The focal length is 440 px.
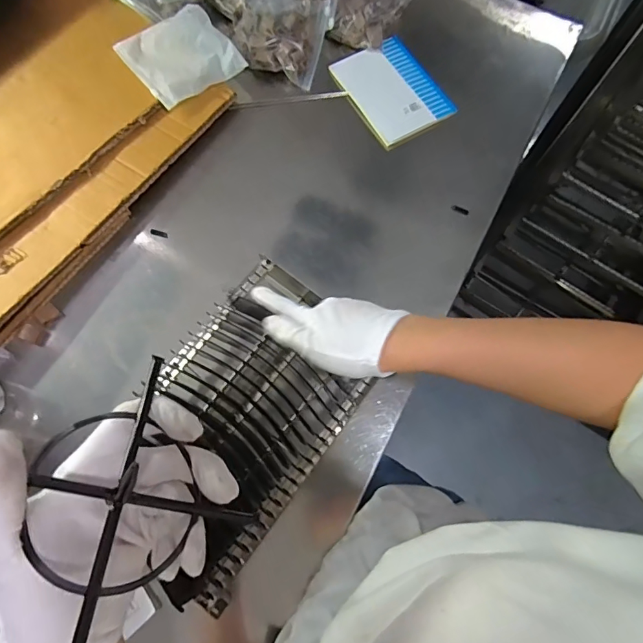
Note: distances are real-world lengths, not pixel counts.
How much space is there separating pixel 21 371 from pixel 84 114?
0.361m

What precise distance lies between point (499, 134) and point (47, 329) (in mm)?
690

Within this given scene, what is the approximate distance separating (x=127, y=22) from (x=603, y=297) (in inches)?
45.71

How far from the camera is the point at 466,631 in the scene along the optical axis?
218 mm

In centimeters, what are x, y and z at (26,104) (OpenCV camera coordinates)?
(-41.5, -30.5, 62.4)

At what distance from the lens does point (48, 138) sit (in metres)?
0.603

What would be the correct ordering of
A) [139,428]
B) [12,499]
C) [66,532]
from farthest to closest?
[139,428] → [66,532] → [12,499]

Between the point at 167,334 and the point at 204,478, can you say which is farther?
the point at 167,334

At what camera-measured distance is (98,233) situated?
0.574 m

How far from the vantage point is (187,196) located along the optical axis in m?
0.637

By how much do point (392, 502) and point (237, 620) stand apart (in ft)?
0.963

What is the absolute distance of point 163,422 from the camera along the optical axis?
0.250 m

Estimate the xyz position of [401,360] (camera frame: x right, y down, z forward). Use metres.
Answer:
(0.067, 0.033, 0.373)

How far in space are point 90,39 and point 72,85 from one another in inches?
3.48

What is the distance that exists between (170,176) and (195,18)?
0.820ft

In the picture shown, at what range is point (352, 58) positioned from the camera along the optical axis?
0.697m

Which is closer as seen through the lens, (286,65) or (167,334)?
(167,334)

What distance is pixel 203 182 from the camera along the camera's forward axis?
2.114 ft

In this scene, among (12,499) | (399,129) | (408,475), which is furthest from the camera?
(399,129)

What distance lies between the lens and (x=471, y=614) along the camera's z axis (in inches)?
8.81

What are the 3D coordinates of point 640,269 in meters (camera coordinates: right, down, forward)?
(0.746, -0.122, 1.036)

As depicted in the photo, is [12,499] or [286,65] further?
[286,65]

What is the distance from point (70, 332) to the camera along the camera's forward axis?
0.556m
